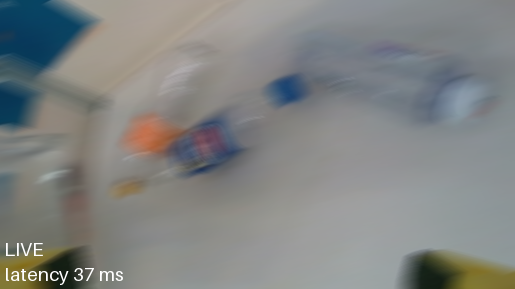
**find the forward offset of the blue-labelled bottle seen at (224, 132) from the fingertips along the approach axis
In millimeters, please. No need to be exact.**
279 mm

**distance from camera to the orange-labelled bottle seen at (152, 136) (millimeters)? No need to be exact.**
485 mm

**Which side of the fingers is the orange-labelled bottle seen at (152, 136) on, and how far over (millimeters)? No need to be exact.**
left 133 mm

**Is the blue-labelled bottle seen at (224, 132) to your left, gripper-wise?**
yes

